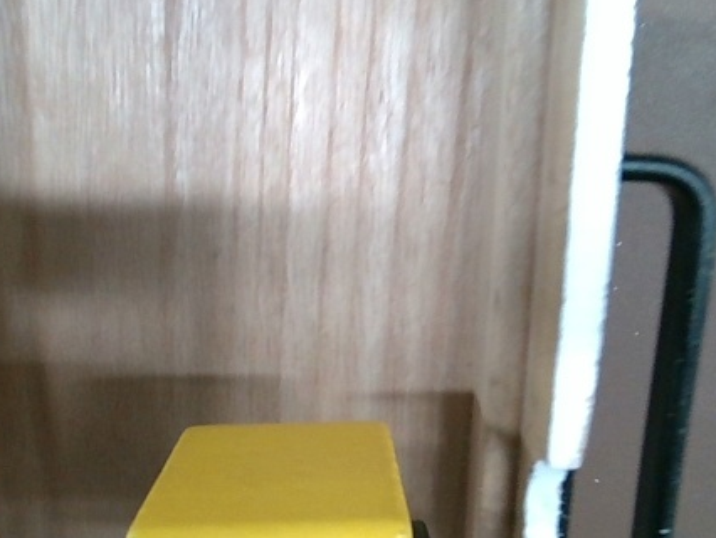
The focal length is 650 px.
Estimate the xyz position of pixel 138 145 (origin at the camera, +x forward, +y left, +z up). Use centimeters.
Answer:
(20.8, 7.0, 3.9)

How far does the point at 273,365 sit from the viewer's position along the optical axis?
0.213 metres

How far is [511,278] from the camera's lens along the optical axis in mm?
165

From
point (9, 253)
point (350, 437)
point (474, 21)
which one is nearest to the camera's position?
point (350, 437)

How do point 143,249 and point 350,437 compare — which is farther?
point 143,249

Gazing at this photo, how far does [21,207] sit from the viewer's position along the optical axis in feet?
0.683

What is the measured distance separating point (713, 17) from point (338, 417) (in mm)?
239

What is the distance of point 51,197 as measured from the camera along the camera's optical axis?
209mm

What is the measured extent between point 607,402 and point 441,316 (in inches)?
6.55

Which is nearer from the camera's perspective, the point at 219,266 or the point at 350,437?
the point at 350,437

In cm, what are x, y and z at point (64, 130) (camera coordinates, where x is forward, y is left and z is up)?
(20.6, 9.4, 4.4)

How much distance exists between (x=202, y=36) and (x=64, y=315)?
101 mm

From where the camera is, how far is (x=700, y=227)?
16.1 centimetres

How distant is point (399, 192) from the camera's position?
201 millimetres

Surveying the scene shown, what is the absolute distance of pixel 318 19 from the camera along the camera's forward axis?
19.8 centimetres

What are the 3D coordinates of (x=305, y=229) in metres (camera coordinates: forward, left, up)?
(0.207, 0.017, 0.012)

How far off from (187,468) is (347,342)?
0.078m

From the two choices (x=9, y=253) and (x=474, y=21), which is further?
(x=9, y=253)

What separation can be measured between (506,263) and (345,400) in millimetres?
75

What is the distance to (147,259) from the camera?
0.697 feet

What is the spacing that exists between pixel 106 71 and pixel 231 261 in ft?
0.231

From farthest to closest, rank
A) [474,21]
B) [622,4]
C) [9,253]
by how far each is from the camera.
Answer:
[9,253] > [474,21] > [622,4]

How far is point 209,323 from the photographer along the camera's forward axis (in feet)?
0.701
